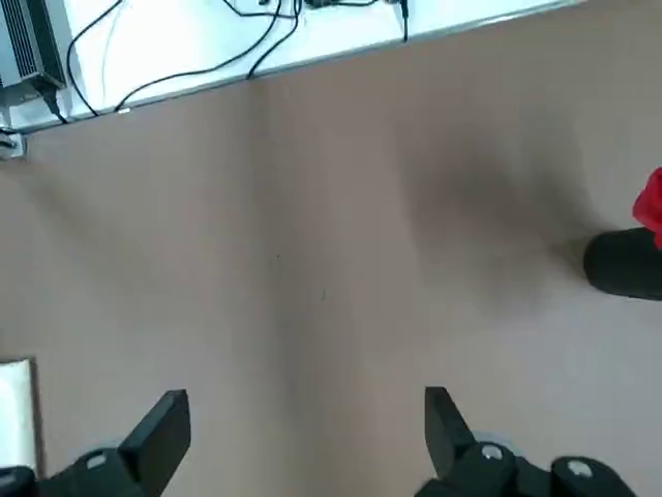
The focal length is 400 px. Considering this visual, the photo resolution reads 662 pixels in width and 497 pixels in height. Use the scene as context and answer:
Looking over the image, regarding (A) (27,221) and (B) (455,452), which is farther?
(A) (27,221)

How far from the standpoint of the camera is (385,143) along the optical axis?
652 millimetres

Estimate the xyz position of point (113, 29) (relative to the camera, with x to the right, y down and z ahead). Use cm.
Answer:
(-39.4, -39.7, 71.5)

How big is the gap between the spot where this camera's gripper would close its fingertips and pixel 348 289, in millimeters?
493

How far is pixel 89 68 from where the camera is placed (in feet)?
2.35

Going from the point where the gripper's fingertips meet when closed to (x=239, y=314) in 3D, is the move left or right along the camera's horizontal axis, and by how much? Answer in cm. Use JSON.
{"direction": "left", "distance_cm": 14.5}

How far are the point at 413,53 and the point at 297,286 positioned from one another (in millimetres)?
427

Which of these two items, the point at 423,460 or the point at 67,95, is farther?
the point at 67,95

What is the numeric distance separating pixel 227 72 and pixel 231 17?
0.10 m

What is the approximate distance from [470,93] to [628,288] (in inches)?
14.38

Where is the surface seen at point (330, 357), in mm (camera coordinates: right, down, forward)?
(-3, 173, 645)

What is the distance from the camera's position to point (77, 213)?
0.70 meters

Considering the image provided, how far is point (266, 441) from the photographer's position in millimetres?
649

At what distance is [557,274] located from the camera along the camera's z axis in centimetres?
61.5

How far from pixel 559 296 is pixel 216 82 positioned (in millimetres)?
662

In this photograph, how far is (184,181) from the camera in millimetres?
685

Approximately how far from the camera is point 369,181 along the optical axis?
0.65m

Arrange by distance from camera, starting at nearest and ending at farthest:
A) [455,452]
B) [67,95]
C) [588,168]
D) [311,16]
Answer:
[455,452] → [588,168] → [311,16] → [67,95]

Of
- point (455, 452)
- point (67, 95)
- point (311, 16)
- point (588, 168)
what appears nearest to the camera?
point (455, 452)

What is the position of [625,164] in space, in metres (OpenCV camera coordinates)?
(0.451, -0.133, 0.611)

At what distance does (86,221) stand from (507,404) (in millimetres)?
766

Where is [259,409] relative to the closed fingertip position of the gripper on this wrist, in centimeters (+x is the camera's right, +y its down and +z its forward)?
(-11.1, 20.6, 49.7)

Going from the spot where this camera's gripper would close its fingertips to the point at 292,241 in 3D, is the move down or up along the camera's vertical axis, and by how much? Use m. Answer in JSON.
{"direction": "up", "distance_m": 0.069}

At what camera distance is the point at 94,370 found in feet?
2.25

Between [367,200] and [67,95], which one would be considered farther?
[67,95]

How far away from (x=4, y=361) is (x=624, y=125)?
1.10 m

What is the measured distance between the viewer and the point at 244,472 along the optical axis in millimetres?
650
